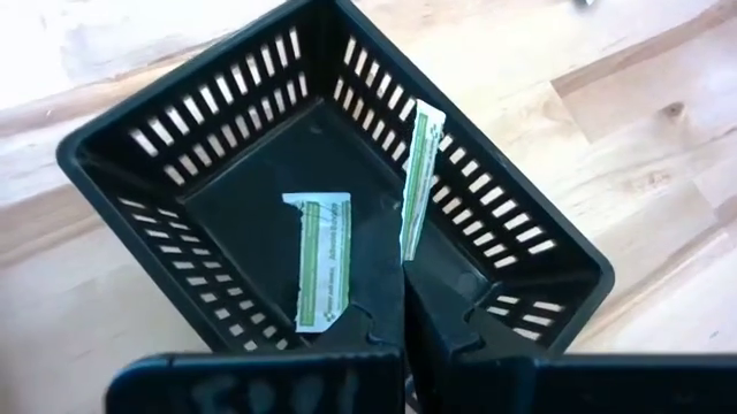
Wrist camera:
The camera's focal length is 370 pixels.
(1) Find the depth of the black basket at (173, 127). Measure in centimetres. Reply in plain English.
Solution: Looks like 13.5 centimeters.
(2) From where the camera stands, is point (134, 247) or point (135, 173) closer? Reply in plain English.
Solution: point (134, 247)
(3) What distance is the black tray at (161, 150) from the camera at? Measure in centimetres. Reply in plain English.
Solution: Around 13.9 centimeters.
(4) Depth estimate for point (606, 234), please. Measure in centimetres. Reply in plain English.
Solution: 19.6 centimeters from the camera.
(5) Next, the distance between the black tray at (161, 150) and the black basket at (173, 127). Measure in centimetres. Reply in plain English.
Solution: It comes to 1.1 centimeters.
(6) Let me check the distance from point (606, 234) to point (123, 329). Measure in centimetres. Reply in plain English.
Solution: Straight line: 23.3 centimeters.
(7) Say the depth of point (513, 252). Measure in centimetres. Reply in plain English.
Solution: About 15.7 centimeters from the camera.
